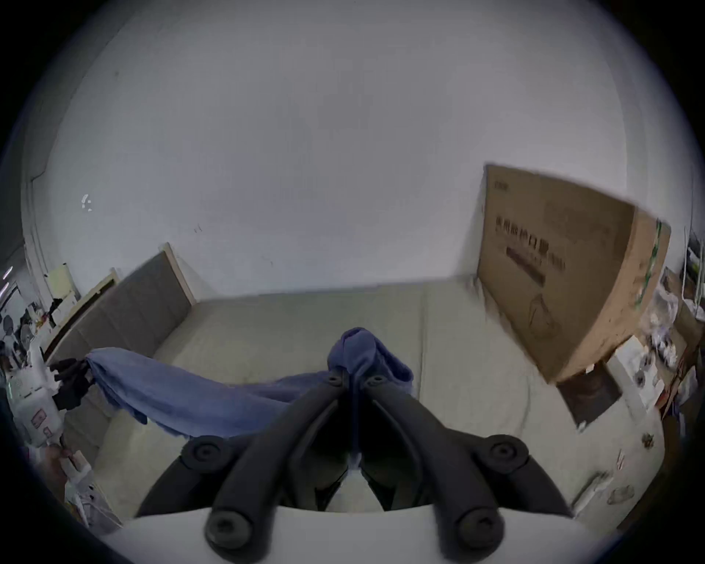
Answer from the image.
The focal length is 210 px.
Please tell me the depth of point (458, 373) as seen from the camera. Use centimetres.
45.9 cm
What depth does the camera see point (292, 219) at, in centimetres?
76.9 cm
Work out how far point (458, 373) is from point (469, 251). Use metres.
0.554 m
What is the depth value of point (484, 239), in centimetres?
74.3 cm
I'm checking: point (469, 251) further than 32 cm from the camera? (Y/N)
Y
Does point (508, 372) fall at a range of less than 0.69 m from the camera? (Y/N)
Y
